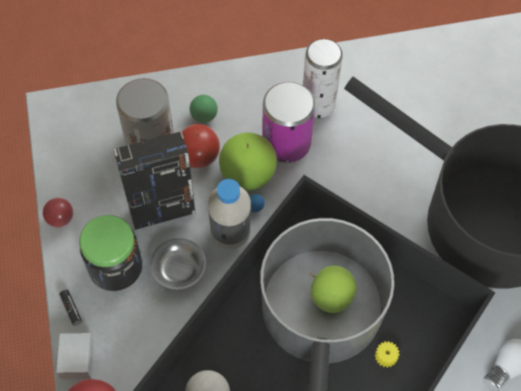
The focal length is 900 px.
Say the depth of the jar located at (111, 252). I need it in cm.
116.4
Estimate the real-world distance between the bottle located at (229, 215) and the block located at (75, 356). I need it in cm.
27.1
Report the depth value at the block located at (75, 356). I need it in cm.
116.7
